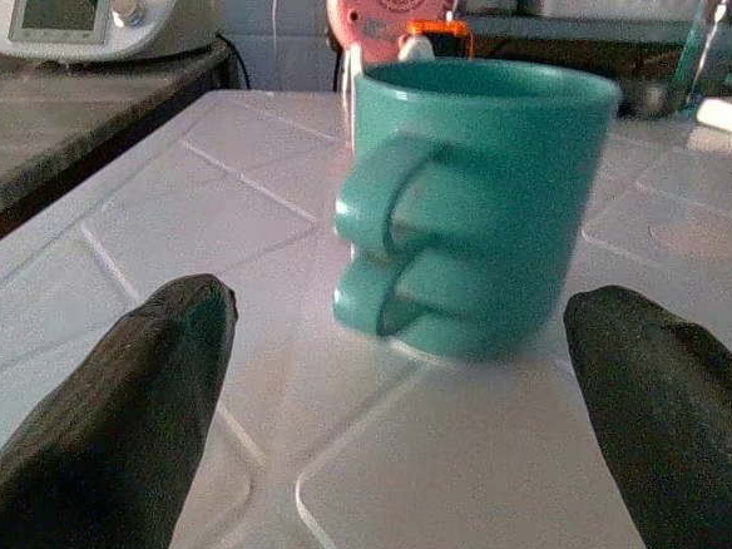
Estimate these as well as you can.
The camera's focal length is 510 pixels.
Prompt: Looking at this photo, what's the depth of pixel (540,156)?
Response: 13.9 cm.

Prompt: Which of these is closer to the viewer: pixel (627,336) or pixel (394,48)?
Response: Pixel (627,336).

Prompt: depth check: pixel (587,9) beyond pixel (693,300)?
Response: Yes.

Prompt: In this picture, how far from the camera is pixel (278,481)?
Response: 14.4 cm.

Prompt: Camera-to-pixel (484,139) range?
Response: 13.4 cm.

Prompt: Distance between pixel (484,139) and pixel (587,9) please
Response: 53.9 cm.

